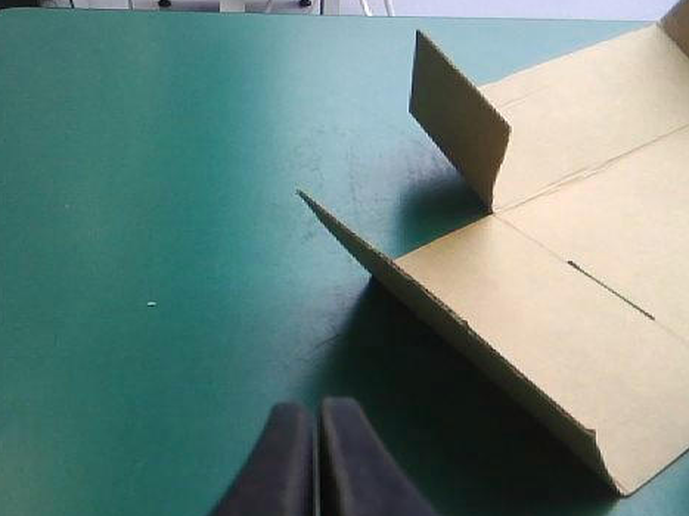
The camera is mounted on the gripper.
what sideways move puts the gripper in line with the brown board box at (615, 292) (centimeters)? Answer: right: 17.4 centimeters
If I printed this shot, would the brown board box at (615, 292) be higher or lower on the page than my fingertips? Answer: higher
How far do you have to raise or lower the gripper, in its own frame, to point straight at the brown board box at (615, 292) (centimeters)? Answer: down: 9.0 centimeters
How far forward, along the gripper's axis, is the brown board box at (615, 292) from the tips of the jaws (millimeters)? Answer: 277 millimeters
